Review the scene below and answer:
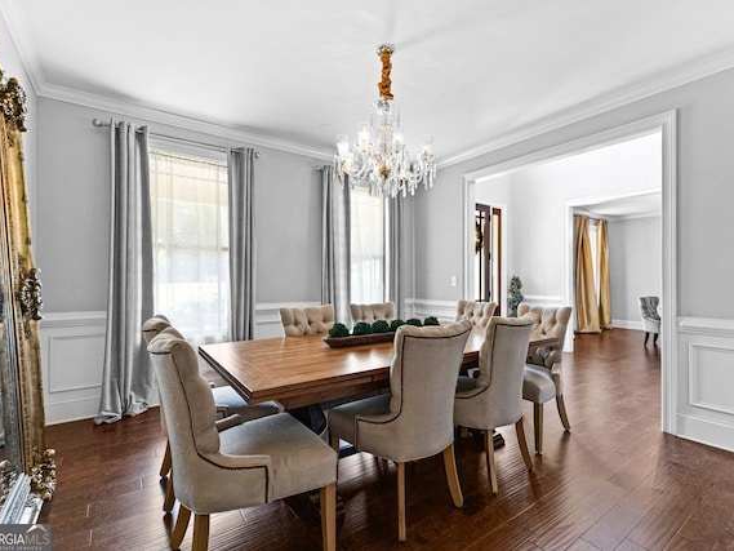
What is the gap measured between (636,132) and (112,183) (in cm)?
450

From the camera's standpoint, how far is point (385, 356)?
2.19 m

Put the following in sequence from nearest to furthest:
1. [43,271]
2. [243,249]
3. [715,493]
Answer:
[715,493], [43,271], [243,249]

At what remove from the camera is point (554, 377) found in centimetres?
270

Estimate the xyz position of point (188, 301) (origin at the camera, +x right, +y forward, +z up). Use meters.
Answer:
(-1.75, 3.82, -0.26)

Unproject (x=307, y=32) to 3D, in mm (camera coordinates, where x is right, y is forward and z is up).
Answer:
(-374, 2431, 1553)

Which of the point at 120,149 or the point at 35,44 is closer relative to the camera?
the point at 35,44

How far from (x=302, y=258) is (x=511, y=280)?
3.84 m

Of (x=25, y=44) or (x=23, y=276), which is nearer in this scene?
(x=23, y=276)

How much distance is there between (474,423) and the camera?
2135 millimetres

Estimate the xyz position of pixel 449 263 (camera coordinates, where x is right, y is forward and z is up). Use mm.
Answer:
(1093, 4897, 152)

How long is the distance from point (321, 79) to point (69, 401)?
341 cm

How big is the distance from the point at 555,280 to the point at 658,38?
14.0 feet

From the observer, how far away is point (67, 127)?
3314 millimetres

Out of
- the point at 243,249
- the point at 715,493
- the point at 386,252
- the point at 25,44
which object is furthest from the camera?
the point at 386,252

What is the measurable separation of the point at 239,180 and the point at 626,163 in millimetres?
5429

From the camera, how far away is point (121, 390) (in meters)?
3.37

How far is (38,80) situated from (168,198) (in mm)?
1211

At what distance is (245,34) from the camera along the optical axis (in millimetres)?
2461

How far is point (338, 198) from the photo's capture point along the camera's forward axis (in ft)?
15.3

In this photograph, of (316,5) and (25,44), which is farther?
(25,44)

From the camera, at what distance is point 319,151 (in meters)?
4.56

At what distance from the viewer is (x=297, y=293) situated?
14.6 feet
